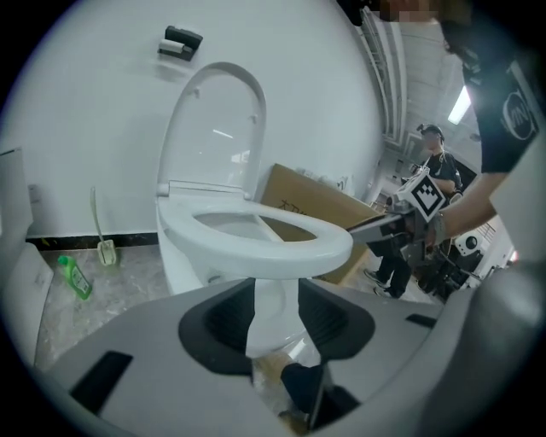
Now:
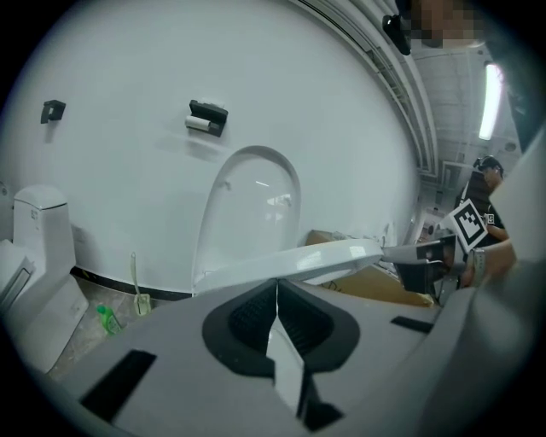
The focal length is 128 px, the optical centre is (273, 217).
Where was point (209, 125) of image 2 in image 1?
[183, 47]
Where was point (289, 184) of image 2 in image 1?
[256, 106]
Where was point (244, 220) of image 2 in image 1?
[210, 129]
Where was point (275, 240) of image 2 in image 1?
[240, 154]
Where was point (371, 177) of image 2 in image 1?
[335, 126]
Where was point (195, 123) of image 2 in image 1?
[169, 45]
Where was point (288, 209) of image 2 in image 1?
[253, 127]
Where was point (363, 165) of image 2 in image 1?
[328, 111]
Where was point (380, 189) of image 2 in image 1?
[343, 140]
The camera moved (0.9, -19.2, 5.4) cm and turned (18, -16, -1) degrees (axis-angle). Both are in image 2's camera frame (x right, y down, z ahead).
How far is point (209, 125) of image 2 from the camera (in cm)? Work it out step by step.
Match in image 1: (183, 47)
Lens distortion: too large to triangulate
Depth ≈ 42.6 cm
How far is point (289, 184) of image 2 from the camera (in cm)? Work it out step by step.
Match in image 1: (256, 106)
Lens distortion: too large to triangulate
Depth ≈ 53.0 cm
